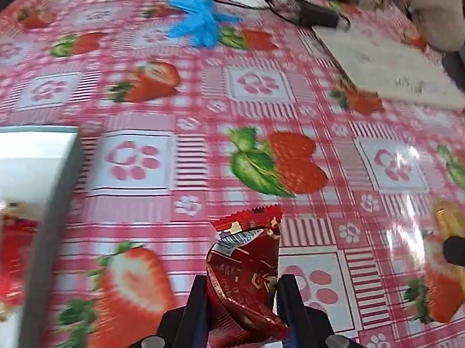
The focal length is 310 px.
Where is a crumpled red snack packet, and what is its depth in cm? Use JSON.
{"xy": [244, 274], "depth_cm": 10.7}
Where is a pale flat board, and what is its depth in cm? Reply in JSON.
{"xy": [392, 66], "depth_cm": 40.6}
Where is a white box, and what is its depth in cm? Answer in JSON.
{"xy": [0, 147], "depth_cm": 21.8}
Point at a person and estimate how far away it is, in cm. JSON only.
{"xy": [441, 2], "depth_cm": 127.1}
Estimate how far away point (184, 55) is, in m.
0.350
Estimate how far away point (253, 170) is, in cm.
25.8
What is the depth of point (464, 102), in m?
0.398
